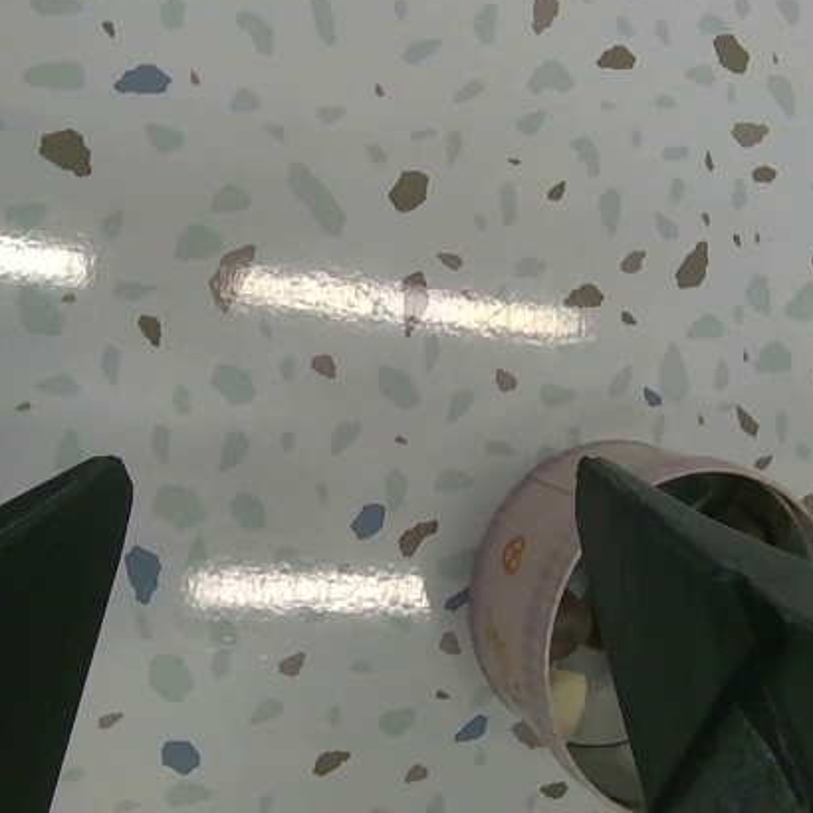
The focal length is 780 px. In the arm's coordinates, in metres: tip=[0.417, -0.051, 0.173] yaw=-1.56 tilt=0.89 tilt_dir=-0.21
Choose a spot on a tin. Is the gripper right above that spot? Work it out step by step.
Tin: at (538, 597)
Where the gripper would land: (258, 411)
Gap right in the picture ≈ 0.093 m
Gap up in the picture ≈ -0.064 m
Picture right, in the arm's axes = (cos(yaw), sin(yaw)) = (cos(-1.56), sin(-1.56)) = (0.011, -1.000)
Picture up, in the arm's axes = (-sin(yaw), cos(yaw)) = (1.000, 0.011)
Move = gap right × picture right + gap up × picture up = 0.093 × (0.011, -1.000) + (-0.064) × (1.000, 0.011) = (-0.063, -0.094) m
Goal = tip + move = (0.417, -0.051) + (-0.063, -0.094) = (0.354, -0.145) m
Distance to move = √((-0.063)² + (-0.094)²) = 0.113 m
Lined up (within 0.02 m)? 0.113 ≥ 0.02, so no
